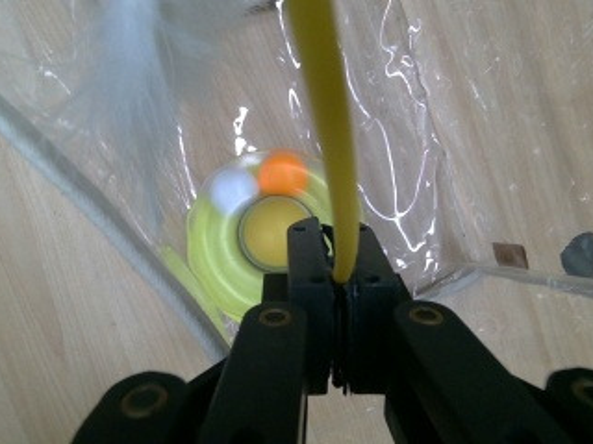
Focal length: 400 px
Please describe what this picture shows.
A black robotic gripper holds a thin yellow stick above a round green toy containing colored balls, with clear plastic and a blurry white feathery object nearby.

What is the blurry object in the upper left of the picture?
A white, feathery object

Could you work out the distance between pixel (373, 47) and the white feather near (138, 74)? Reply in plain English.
roughly 0.166 meters

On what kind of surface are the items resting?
The items are resting on a light wood-grain surface.

